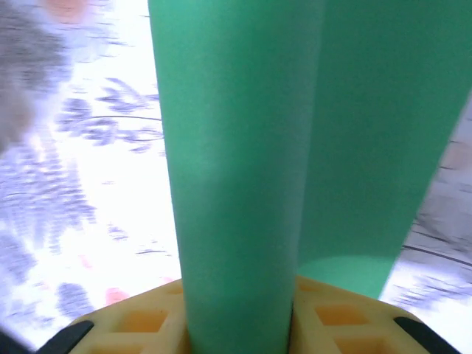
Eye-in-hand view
**Question:** to point at the green paper at pixel (237, 59) how must the gripper move in left right and up down
Report lengths in meters.
**Answer:** Shift it 0.002 m to the left and 0.070 m up.

**Question:** Say the depth of the green paper at pixel (237, 59). Report lengths in meters.
**Answer:** Close to 0.040 m.

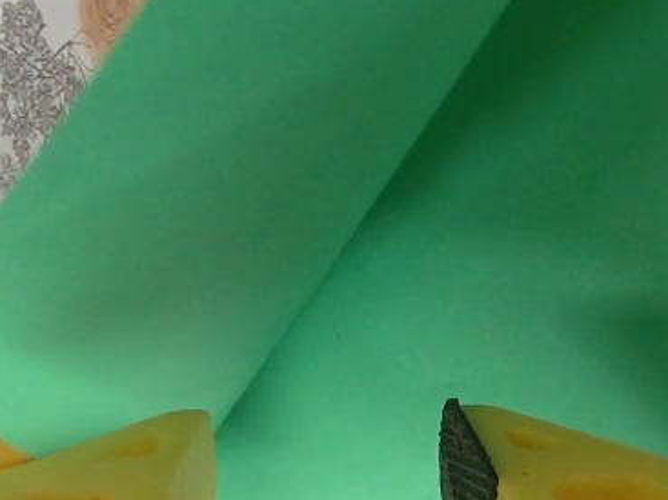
**Question:** to point at the green sheet at pixel (179, 219) how must the gripper move in left right and up down
Report lengths in meters.
**Answer:** Shift it 0.019 m to the left and 0.029 m up.

**Question:** Say the depth of the green sheet at pixel (179, 219). Report lengths in meters.
**Answer:** Close to 0.088 m.

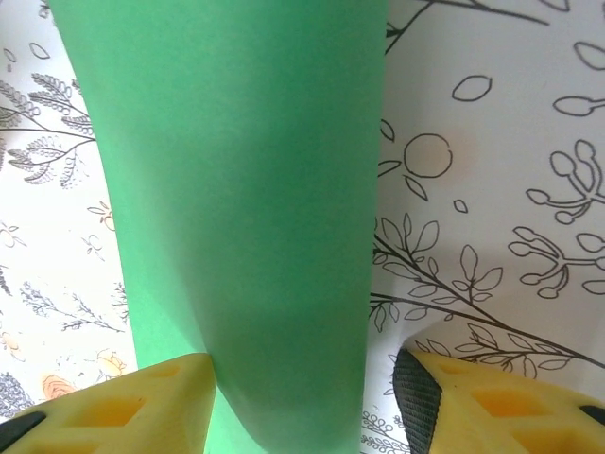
**Question:** to point at the green paper at pixel (233, 109) how must the gripper move in left right and up down
Report lengths in meters.
**Answer:** Shift it 0.013 m to the left and 0.063 m up.

**Question:** Say the depth of the green paper at pixel (233, 109). Report lengths in meters.
**Answer:** Close to 0.062 m.

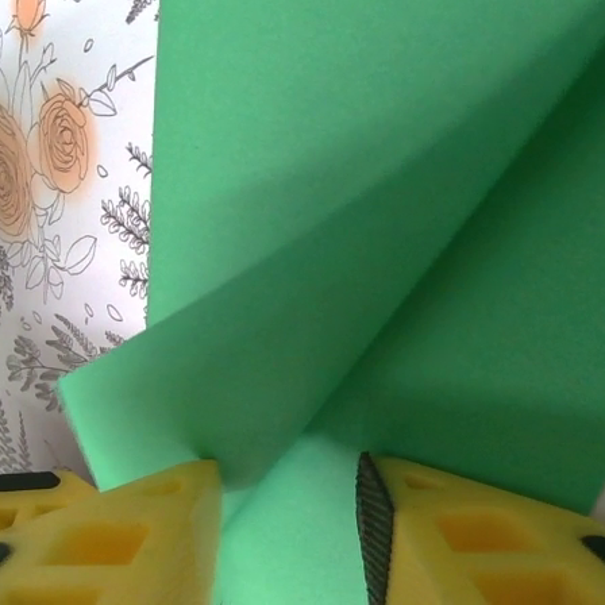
**Question:** to point at the floral cloth at pixel (3, 72) how must the gripper move in left right and up down
Report lengths in meters.
**Answer:** Shift it 0.086 m to the left and 0.062 m up.

**Question:** Say the depth of the floral cloth at pixel (3, 72). Report lengths in meters.
**Answer:** Close to 0.158 m.

